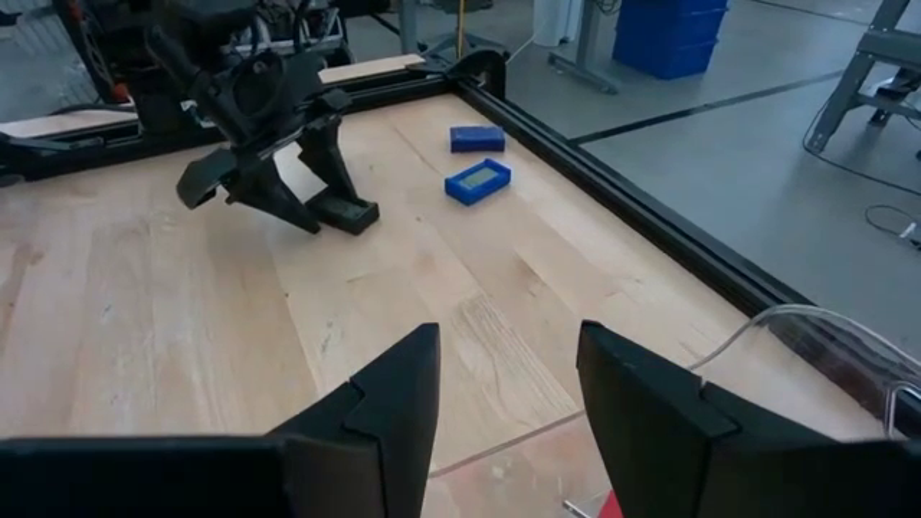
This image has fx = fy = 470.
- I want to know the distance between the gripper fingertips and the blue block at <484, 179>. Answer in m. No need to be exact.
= 0.37
